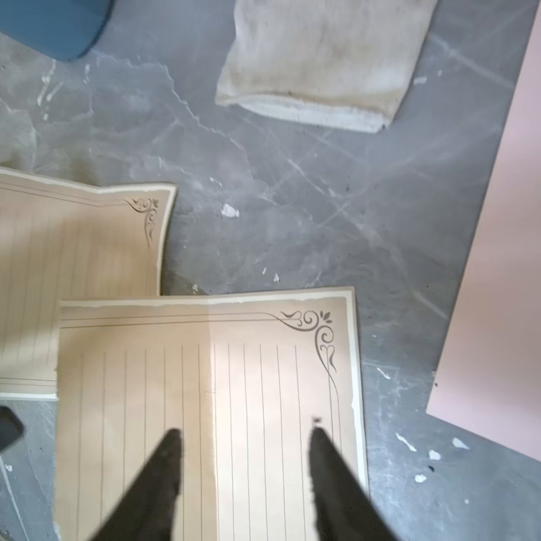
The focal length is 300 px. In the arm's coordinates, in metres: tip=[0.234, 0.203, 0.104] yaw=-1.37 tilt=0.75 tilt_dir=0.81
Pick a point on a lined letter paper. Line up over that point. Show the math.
Lined letter paper: at (153, 374)
Spot straight below the gripper: (319, 384)
Error right in the picture: about -0.128 m
Error up in the picture: about -0.006 m (measured parallel to the ground, though from here the point appears above the landing spot)
Picture right, in the arm's axes = (cos(yaw), sin(yaw)) = (cos(-1.37), sin(-1.37)) = (0.199, -0.980)
Picture up, in the arm's axes = (-sin(yaw), cos(yaw)) = (0.980, 0.199)
Move = error right * picture right + error up * picture up = -0.128 * (0.199, -0.980) + (-0.006) * (0.980, 0.199) = (-0.031, 0.124) m
New position = tip + move = (0.234, 0.203) + (-0.031, 0.124) = (0.203, 0.327) m
Length of the move = sqrt((-0.031)^2 + 0.124^2) = 0.128 m
Lined up before moving (within 0.02 m)? 0.128 >= 0.02, so no
